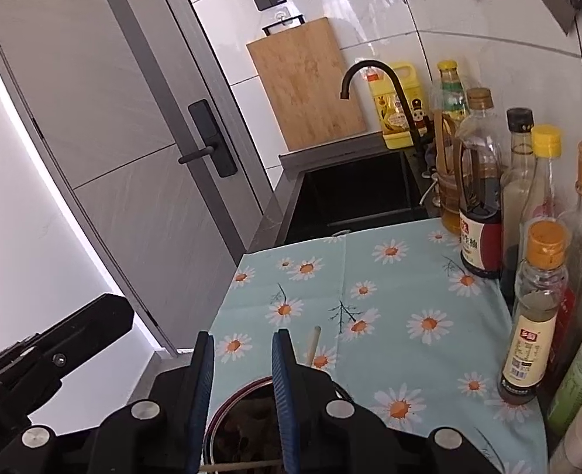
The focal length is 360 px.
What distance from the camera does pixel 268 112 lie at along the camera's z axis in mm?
1077

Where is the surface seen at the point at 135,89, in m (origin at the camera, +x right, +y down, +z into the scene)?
(-0.522, -0.524, 1.094)

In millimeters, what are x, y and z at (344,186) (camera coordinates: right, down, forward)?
(162, -153, 1071)

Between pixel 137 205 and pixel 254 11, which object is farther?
pixel 137 205

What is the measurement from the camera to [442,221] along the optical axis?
0.615 meters

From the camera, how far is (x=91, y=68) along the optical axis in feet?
3.466

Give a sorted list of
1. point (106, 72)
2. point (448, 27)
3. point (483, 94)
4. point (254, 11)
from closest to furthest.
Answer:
point (483, 94) < point (448, 27) < point (254, 11) < point (106, 72)

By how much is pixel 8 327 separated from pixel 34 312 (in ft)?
0.474

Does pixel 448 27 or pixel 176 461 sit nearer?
pixel 176 461

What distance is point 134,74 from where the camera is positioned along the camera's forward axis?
1.065 meters

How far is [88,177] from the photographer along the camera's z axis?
1315mm

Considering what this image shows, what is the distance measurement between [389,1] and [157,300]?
158.0cm

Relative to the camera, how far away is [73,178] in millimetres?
1323

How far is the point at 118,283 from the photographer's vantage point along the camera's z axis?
63.49 inches

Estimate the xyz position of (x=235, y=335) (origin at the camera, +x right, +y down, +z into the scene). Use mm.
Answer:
(-86, 156, 551)

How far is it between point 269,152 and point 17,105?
1.130m

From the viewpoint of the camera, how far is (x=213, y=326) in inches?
23.07

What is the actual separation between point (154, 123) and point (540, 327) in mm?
1240

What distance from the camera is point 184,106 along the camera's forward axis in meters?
1.114

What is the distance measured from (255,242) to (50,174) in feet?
3.763

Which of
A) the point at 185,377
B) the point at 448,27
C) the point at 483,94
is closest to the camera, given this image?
the point at 185,377

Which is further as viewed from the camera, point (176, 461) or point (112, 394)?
point (112, 394)

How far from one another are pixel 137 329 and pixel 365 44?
1698mm
